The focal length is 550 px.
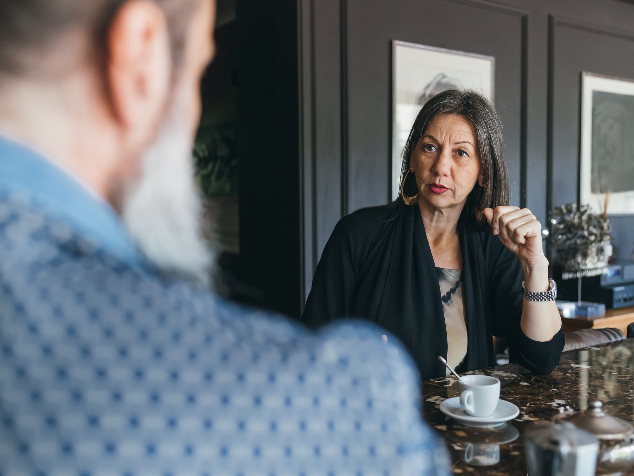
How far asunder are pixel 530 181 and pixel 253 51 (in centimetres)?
204

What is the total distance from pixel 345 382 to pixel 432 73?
308 centimetres

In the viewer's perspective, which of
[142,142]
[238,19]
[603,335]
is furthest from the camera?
[238,19]

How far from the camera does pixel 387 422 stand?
16.2 inches

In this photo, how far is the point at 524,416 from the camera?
112cm

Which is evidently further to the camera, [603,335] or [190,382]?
[603,335]

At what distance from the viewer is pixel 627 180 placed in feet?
13.9

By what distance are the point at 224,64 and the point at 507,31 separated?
95.7 inches

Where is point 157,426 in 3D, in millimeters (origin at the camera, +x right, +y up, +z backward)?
(-102, -120, -354)

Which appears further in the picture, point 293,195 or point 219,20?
point 219,20

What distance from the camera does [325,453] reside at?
0.39m

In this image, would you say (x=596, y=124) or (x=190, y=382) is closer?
(x=190, y=382)

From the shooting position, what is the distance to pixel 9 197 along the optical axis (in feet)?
1.20

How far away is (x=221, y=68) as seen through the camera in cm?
488

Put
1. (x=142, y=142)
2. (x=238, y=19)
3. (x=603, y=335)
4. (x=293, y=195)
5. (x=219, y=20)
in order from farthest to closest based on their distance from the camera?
(x=219, y=20) → (x=238, y=19) → (x=293, y=195) → (x=603, y=335) → (x=142, y=142)

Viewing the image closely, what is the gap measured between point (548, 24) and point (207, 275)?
13.2 feet

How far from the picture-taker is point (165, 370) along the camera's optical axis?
14.4 inches

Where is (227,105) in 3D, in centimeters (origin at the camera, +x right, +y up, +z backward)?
(-76, 114, -474)

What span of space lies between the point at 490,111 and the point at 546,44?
228 cm

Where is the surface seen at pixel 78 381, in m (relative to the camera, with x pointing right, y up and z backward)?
(-0.15, -0.09, -0.35)

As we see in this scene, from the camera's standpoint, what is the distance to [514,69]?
3.63 m

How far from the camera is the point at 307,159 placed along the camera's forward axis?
288 centimetres

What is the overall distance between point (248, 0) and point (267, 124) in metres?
0.90
